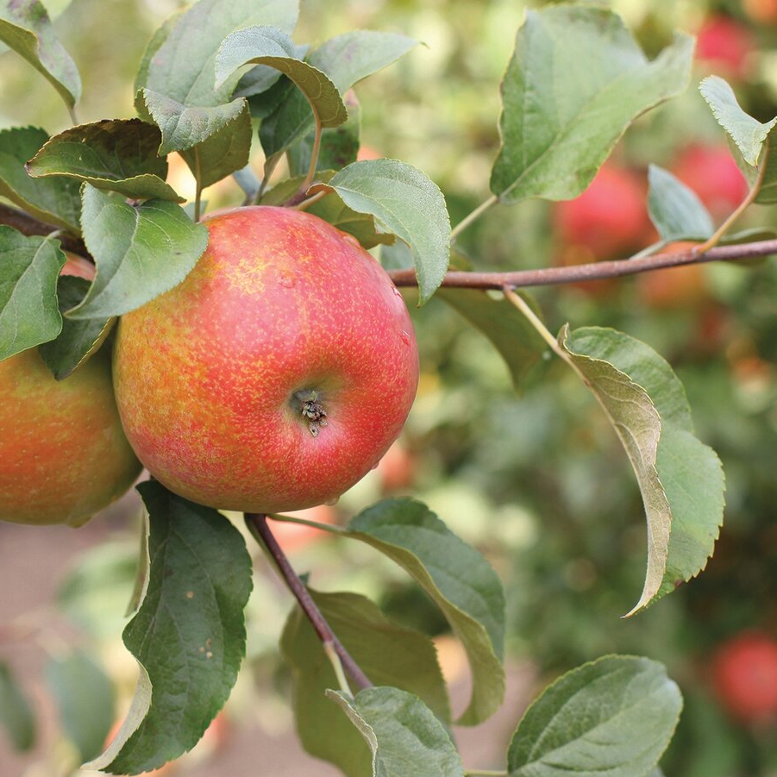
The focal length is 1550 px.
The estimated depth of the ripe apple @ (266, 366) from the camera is 15 inches.
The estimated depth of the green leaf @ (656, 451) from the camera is 15 inches.
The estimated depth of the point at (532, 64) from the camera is 18 inches.
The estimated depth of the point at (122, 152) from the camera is 15 inches.
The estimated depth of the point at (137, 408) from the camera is 15 inches.
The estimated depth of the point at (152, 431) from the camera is 15 inches.
